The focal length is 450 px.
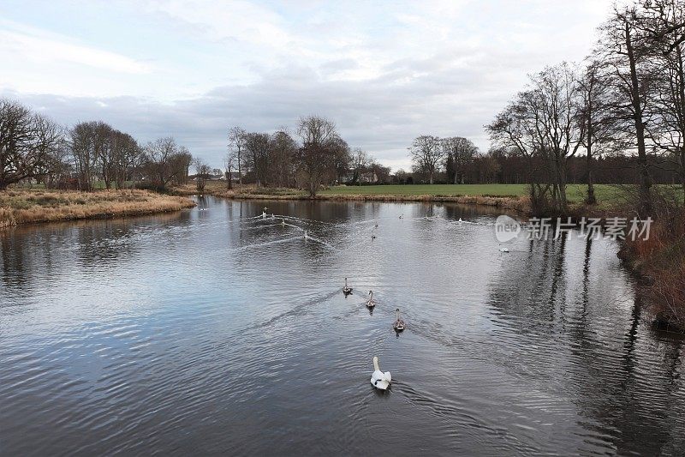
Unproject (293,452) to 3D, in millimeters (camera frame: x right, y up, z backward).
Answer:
(-761, -3453, -7016)

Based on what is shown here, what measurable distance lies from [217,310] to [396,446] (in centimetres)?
818

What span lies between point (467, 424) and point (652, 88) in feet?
56.1

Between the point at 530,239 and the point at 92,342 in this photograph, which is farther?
the point at 530,239

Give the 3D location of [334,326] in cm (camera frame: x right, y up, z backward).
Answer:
(-22, -265, -1233)

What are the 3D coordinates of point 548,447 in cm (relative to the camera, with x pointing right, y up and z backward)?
(318, -338, -701)

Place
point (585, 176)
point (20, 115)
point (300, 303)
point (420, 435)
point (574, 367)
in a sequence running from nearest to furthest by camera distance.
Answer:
point (420, 435) < point (574, 367) < point (300, 303) < point (20, 115) < point (585, 176)

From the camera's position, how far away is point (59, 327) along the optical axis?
40.6ft

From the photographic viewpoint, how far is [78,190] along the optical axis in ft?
197

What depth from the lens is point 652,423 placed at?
25.0 ft

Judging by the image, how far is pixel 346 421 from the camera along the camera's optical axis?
7.81 metres

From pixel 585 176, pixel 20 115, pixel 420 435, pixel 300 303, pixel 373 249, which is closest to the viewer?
pixel 420 435

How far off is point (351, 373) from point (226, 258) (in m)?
13.9

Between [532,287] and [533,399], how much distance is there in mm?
8940

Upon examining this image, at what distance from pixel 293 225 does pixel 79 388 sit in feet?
88.7

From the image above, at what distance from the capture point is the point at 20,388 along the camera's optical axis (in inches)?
354

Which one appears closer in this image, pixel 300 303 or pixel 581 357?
pixel 581 357

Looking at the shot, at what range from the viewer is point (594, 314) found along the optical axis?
13352mm

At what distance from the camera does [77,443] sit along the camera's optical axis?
727cm

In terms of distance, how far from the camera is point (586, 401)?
8320 millimetres

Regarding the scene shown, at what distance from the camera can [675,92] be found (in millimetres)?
17641

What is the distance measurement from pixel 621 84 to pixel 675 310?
13522 mm

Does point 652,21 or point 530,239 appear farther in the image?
point 530,239
